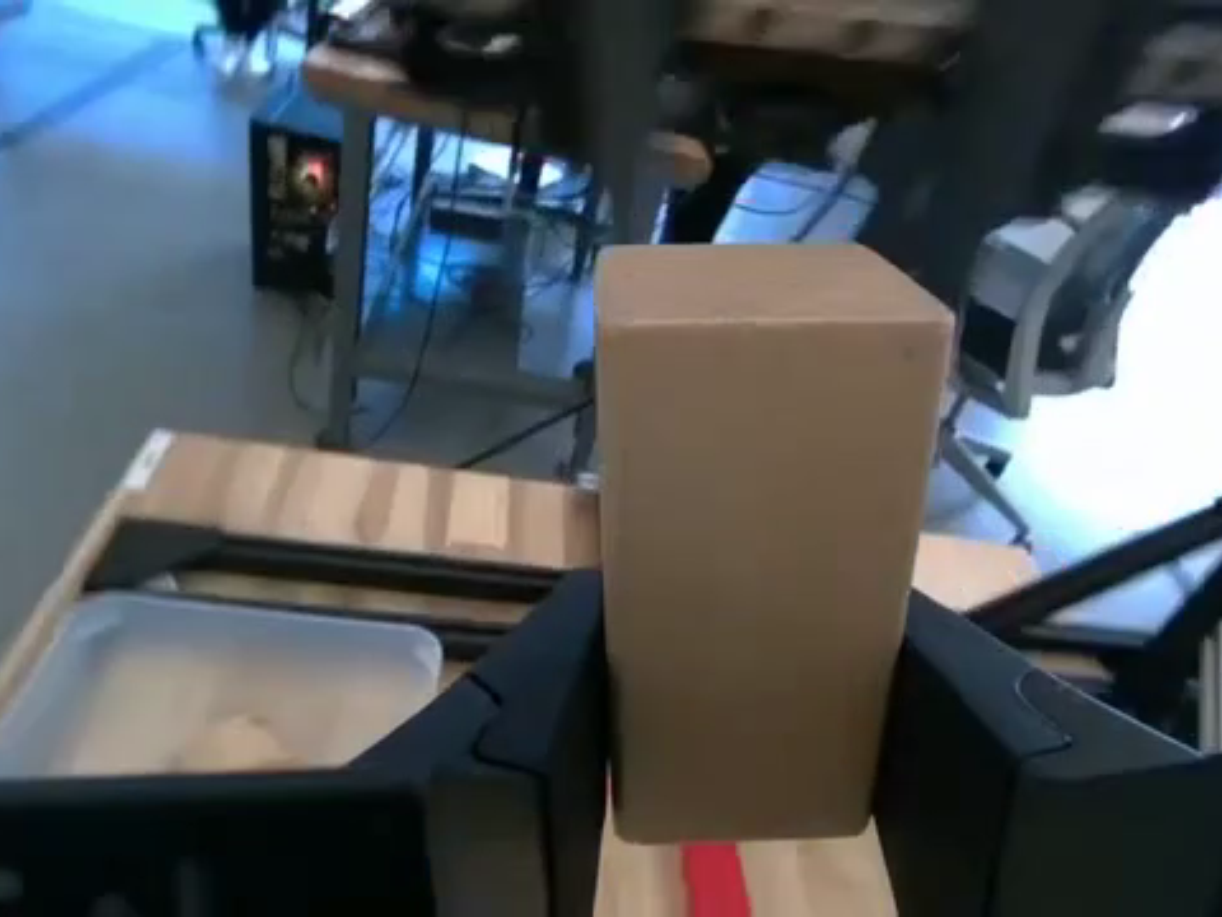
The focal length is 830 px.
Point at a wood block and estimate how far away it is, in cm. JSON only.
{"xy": [772, 357], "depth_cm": 6.8}
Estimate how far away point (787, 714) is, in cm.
8.6
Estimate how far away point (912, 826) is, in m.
0.080
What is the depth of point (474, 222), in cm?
246.9
